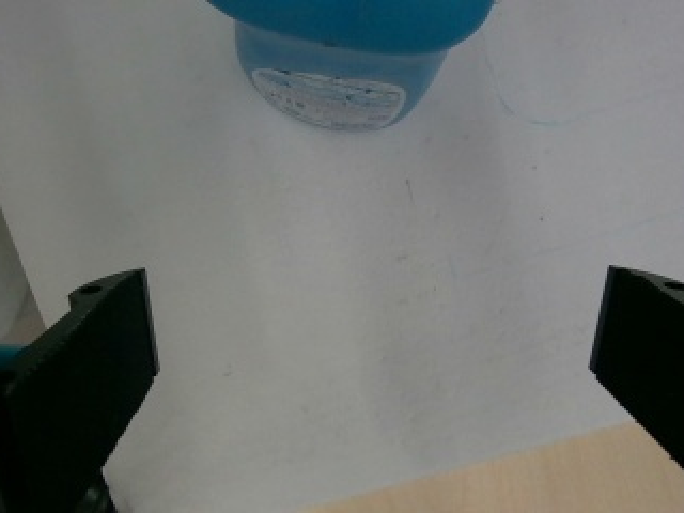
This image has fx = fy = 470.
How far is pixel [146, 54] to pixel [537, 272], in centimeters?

26.3 cm

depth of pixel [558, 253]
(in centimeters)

28.5 cm

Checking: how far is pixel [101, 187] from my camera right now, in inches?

10.5 in

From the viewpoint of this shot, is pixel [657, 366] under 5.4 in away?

yes

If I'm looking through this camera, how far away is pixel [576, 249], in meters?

0.285 m

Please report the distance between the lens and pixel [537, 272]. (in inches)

11.2 in

